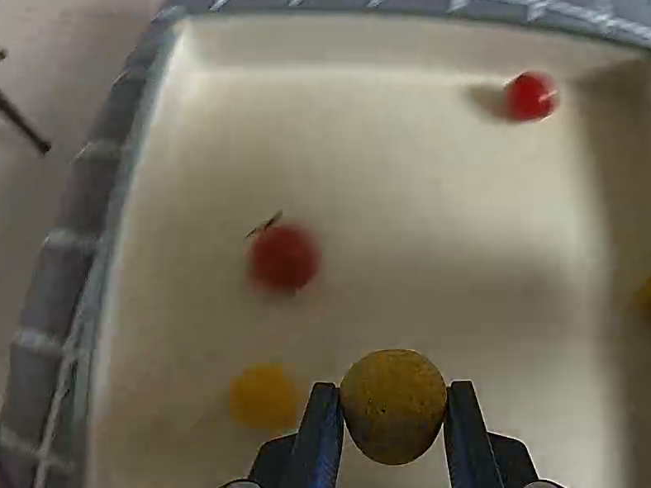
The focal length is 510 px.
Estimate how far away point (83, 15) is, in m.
0.94
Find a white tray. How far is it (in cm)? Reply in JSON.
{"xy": [496, 248], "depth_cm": 18.1}
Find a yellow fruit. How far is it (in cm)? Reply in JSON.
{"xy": [262, 393], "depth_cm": 14.4}
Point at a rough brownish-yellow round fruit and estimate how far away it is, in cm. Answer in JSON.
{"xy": [395, 393], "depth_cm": 10.8}
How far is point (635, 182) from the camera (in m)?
0.20
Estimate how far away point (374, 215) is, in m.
0.18
